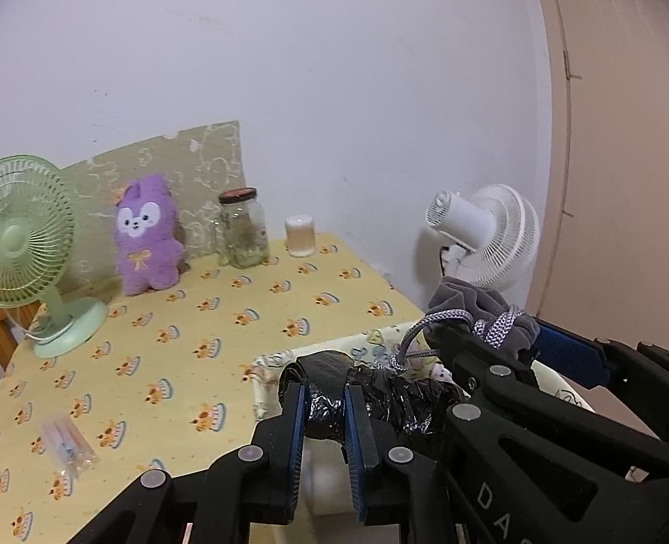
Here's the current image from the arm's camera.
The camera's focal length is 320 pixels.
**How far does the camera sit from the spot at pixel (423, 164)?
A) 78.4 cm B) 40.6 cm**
A

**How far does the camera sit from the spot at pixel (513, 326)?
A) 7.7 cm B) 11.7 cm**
B

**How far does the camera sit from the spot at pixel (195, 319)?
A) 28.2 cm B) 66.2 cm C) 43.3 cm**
C

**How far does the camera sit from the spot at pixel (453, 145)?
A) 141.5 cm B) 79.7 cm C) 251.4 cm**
B

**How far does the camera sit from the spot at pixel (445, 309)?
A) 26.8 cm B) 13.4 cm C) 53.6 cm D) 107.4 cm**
B

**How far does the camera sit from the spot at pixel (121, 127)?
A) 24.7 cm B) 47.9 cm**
B

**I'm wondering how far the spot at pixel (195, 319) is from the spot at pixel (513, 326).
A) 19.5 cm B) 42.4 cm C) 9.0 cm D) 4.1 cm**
B

